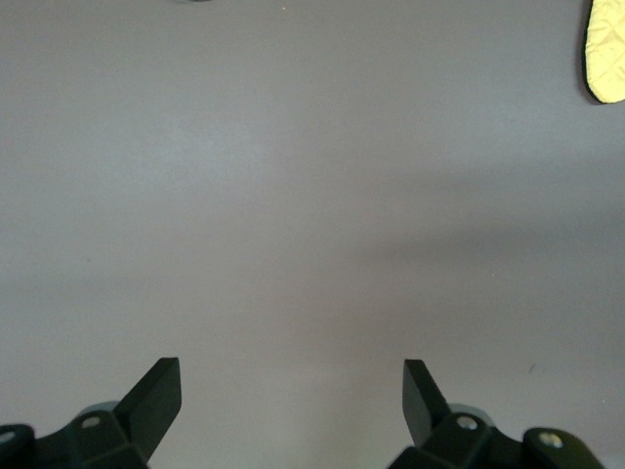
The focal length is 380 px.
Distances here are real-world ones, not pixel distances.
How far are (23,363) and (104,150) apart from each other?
1.323 ft

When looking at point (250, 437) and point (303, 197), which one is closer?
point (303, 197)

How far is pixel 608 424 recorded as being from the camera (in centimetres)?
64.6

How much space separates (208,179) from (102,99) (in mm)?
197

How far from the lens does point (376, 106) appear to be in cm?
55.6

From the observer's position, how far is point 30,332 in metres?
0.641

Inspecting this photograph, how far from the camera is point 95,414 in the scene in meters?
0.106

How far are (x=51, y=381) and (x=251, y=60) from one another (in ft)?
2.100

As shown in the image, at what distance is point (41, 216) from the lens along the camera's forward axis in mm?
602

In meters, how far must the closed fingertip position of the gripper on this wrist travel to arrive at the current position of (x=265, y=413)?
0.556

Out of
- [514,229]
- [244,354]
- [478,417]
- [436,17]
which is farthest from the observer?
[244,354]

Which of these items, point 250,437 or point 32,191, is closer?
point 32,191

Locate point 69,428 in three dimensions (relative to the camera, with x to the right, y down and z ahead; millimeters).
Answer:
(-66, 51, 101)

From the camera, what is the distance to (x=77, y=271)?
2.027 feet

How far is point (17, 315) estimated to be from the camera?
0.635 m

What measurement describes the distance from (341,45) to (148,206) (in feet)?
1.247

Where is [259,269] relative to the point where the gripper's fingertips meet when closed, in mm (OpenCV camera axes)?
(-80, -13, 444)

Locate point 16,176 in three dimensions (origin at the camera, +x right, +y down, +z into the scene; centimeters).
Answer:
(-47.1, -9.8, 59.0)

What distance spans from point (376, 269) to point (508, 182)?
24.0 centimetres

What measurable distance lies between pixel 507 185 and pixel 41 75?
720 millimetres

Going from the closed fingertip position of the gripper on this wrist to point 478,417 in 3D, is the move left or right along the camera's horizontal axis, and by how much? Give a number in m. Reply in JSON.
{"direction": "right", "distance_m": 0.057}

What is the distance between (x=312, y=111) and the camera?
560 millimetres

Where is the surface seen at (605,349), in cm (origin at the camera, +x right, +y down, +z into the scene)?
(48.1, 18.3, 62.1)

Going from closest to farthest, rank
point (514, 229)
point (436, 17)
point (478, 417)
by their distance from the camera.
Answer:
point (478, 417)
point (436, 17)
point (514, 229)

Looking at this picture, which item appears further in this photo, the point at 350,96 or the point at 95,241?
the point at 95,241

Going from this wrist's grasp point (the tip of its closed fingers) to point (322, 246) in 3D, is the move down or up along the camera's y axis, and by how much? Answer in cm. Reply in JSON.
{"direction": "up", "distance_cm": 5.0}

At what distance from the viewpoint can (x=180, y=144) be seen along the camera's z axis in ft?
1.885
